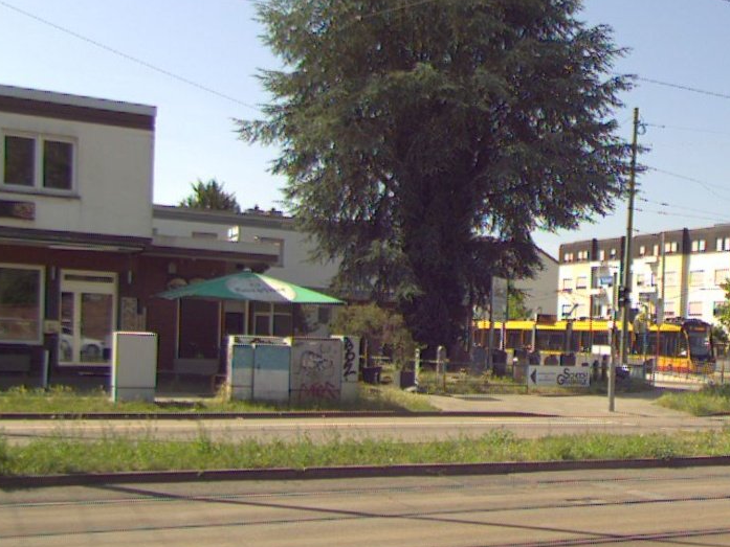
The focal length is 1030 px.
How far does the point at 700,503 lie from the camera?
9543mm

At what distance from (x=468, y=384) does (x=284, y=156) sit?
599 inches

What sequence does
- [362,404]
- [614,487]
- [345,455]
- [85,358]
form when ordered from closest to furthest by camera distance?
[614,487], [345,455], [362,404], [85,358]

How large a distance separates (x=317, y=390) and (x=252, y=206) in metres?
37.7

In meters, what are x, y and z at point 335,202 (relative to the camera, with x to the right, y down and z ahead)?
(-0.91, -2.37, 37.29)

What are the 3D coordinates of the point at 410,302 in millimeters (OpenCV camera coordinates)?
(1786, 1061, 39018)

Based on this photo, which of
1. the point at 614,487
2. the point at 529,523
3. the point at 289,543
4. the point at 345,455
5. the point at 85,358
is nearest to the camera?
the point at 289,543

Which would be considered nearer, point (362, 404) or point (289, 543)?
point (289, 543)

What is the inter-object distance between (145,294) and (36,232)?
4897 millimetres

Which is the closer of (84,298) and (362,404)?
(362,404)

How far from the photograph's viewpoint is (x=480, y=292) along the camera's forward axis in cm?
4071

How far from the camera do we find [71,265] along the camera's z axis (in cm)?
2962

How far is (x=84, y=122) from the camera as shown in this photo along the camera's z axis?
27615mm

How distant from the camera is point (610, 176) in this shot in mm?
40362

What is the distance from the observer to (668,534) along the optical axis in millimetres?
7923

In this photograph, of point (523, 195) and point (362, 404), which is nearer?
point (362, 404)

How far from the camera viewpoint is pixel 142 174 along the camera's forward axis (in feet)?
92.2

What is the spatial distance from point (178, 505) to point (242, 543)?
1693 millimetres

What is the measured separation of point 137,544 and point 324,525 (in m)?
1.54

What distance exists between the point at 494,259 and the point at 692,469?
90.7ft

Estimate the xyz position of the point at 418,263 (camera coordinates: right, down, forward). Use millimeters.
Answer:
(2075, -355, 39116)

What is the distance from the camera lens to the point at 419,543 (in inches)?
295

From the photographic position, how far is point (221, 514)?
8.57 m
